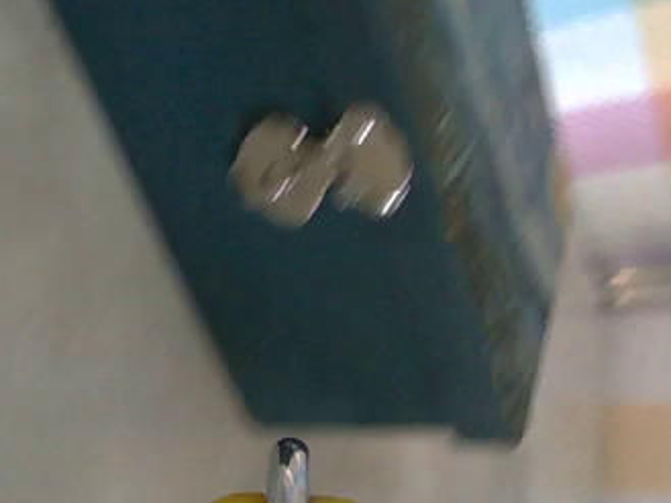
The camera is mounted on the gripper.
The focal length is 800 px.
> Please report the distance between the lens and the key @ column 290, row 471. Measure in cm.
8.9cm
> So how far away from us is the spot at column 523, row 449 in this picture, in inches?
19.1in
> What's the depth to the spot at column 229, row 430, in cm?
21.8cm
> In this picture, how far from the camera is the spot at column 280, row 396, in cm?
21.4cm
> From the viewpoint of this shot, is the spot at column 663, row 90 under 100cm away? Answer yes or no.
Yes
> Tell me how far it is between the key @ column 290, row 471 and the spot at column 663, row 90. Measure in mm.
600mm
